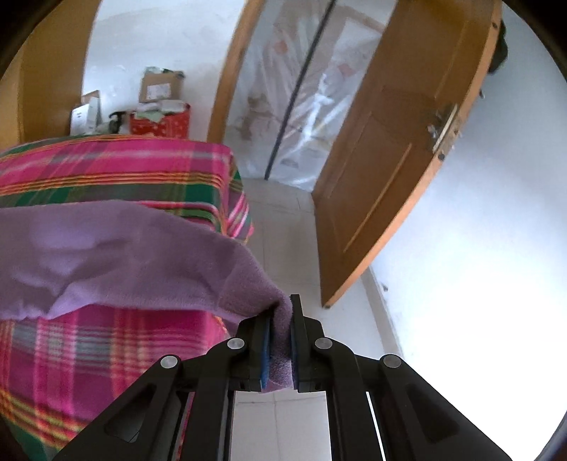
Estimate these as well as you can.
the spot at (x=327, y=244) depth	48.3in
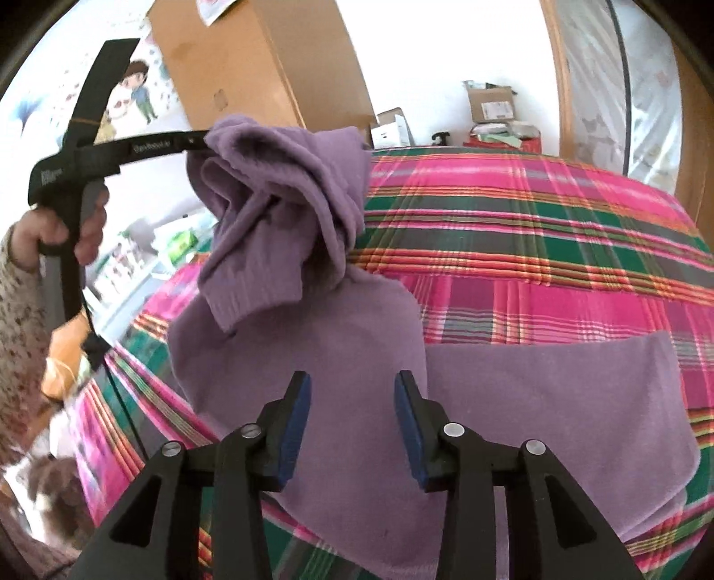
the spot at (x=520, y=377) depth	5.1in
